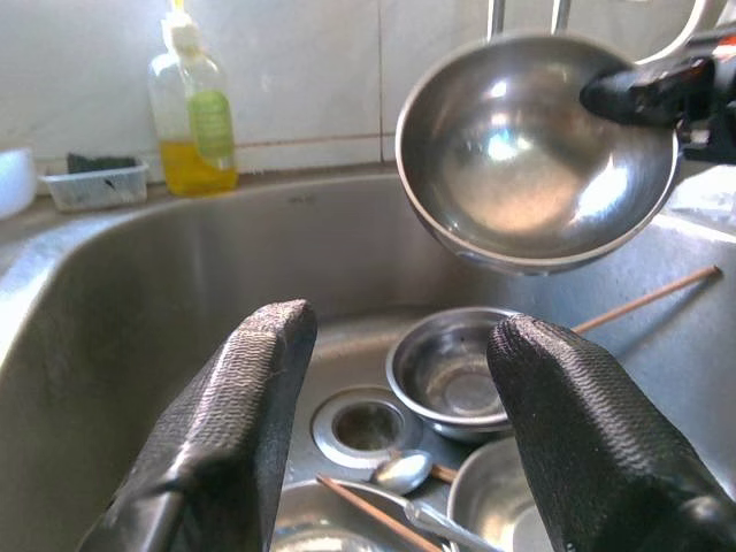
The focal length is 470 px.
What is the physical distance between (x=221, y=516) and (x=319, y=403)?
0.439 metres

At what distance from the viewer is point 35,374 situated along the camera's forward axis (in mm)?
222

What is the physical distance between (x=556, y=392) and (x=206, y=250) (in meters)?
0.430

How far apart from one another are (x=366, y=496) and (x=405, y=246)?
0.287m

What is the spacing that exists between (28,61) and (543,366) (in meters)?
0.520

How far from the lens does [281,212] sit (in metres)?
0.495

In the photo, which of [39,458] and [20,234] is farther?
[20,234]

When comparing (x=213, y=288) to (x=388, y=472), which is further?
(x=213, y=288)

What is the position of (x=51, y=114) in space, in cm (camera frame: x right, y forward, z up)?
(-30.3, 43.5, 15.0)

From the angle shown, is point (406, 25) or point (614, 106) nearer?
point (614, 106)

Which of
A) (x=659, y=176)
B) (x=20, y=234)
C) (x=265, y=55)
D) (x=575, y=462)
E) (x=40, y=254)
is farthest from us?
(x=265, y=55)

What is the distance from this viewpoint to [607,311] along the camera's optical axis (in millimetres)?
426

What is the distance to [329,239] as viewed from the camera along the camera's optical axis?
52.5 cm

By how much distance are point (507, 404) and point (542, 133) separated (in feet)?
0.807

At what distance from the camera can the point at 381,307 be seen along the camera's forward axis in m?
0.574

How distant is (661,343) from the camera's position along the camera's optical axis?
37.9 centimetres

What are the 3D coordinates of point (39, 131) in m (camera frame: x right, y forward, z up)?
(-0.315, 0.436, 0.134)

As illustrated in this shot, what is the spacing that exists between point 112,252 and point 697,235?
0.453m

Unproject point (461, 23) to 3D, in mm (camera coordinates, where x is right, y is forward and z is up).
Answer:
(108, 566, 306)

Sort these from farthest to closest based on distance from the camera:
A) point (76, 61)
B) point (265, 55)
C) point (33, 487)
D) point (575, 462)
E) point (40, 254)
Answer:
point (265, 55) > point (76, 61) > point (40, 254) > point (33, 487) > point (575, 462)

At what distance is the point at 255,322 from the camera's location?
8.1 cm

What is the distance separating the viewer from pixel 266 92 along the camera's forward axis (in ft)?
1.658

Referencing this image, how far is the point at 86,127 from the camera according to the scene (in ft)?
1.471
